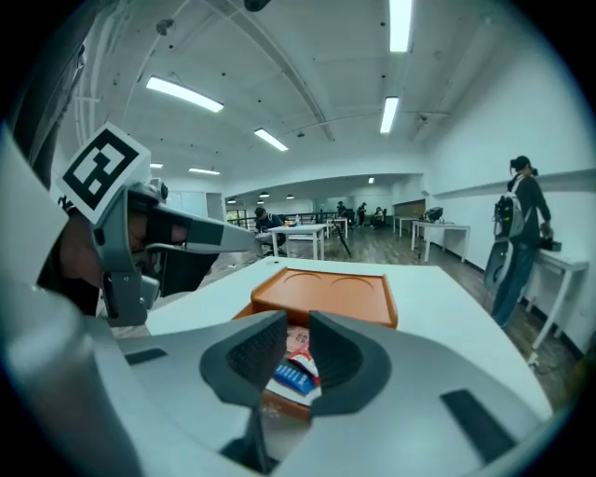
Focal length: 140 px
the red packet near (298, 344) distance from lens: 0.17 metres
the spot at (182, 141) camera depth: 2.94 metres
the spot at (298, 320) compared to the spot at (319, 139), nearer: the spot at (298, 320)
measured depth of the spot at (359, 137): 3.55 metres
nearest pick (the spot at (364, 212), the spot at (370, 135)): the spot at (370, 135)
depth of the spot at (372, 124): 2.81 metres
the spot at (359, 137) distance from the spot at (370, 135): 0.32 metres
